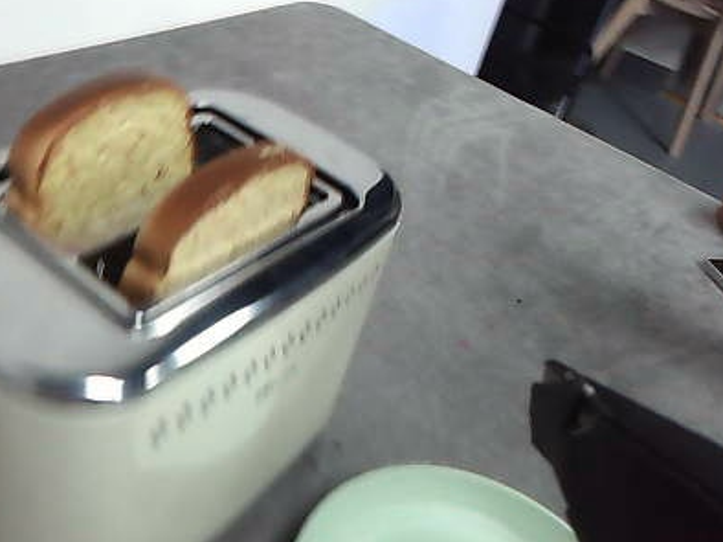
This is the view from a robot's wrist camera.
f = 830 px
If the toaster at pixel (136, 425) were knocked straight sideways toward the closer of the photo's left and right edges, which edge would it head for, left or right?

left

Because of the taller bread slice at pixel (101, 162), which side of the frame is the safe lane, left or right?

right

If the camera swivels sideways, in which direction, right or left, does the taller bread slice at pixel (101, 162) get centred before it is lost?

left

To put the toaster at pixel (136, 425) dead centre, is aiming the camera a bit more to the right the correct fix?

no

